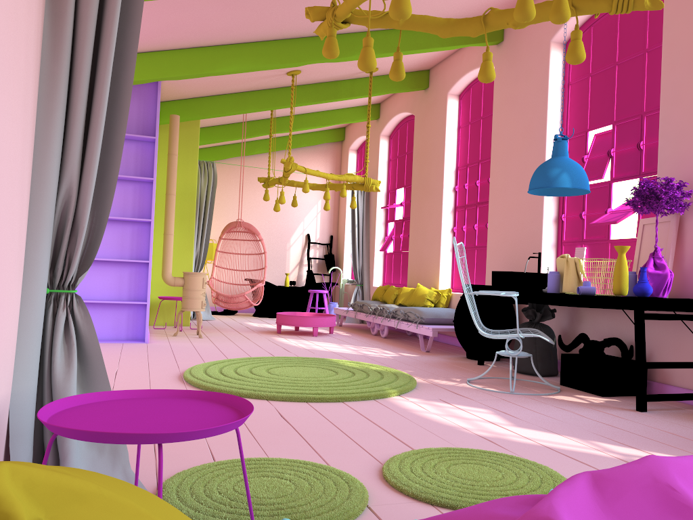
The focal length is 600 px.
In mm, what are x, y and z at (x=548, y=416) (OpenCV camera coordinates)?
(1340, 993, 3981)

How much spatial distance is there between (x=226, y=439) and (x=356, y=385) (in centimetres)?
155

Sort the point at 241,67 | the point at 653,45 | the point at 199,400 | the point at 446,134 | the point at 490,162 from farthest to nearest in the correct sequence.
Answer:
the point at 446,134
the point at 490,162
the point at 241,67
the point at 653,45
the point at 199,400

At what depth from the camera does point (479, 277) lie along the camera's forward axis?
8053 mm

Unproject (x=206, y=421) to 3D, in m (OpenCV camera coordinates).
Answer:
(-0.41, 0.45, 1.74)

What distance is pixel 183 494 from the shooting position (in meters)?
2.22

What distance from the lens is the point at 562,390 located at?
5008 millimetres

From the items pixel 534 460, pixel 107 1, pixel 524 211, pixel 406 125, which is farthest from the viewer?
pixel 406 125

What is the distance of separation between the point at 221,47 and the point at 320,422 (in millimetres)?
4368

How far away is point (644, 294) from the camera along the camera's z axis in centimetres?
441

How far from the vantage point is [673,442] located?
345 centimetres

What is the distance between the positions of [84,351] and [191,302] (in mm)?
5304

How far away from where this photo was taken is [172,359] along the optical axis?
5722 mm

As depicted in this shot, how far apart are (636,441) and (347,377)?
218 centimetres

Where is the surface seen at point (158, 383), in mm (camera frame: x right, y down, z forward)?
(-1404, 871, 4486)

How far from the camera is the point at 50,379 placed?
2278 millimetres

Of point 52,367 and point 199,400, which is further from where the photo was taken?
point 52,367

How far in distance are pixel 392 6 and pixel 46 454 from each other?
2142 millimetres

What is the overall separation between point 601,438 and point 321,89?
6625 millimetres

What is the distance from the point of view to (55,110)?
2309mm

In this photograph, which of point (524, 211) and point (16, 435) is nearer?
point (16, 435)

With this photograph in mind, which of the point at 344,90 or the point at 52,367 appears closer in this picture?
the point at 52,367

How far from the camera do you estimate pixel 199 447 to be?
292 cm
